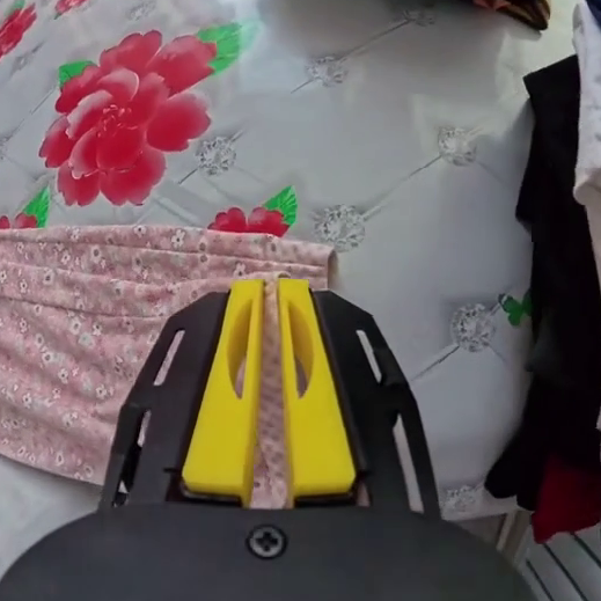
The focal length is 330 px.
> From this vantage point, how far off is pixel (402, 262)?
23.4 centimetres
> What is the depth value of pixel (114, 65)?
25.4 centimetres
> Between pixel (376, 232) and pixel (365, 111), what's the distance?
10.1 centimetres
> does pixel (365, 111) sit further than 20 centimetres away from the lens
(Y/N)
Y
